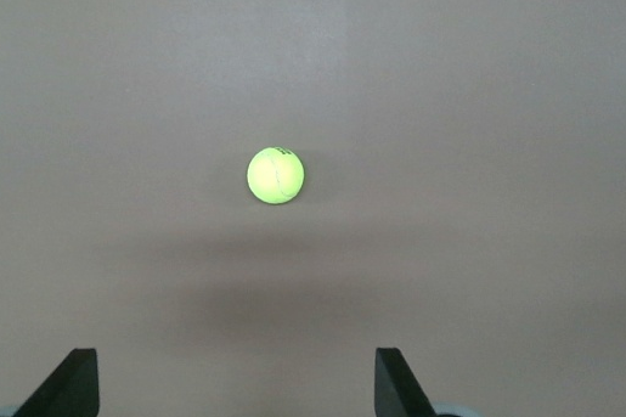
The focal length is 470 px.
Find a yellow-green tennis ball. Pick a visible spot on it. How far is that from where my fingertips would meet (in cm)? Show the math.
Where the fingertips would meet: pixel (237, 356), depth ≈ 16.4 cm
Yellow-green tennis ball: pixel (276, 172), depth ≈ 52.6 cm
Ahead = object depth - fingertip depth = 52.6 - 16.4 = 36.2 cm
Right of the fingertips ≈ 2.0 cm
Down from the fingertips ≈ -6.9 cm
Distance = √(ahead² + right² + down²) = √(36.2² + 2.0² + (-6.9)²) = 36.9 cm
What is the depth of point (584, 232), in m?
0.579
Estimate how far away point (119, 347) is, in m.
0.616
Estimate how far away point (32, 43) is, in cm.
57.1
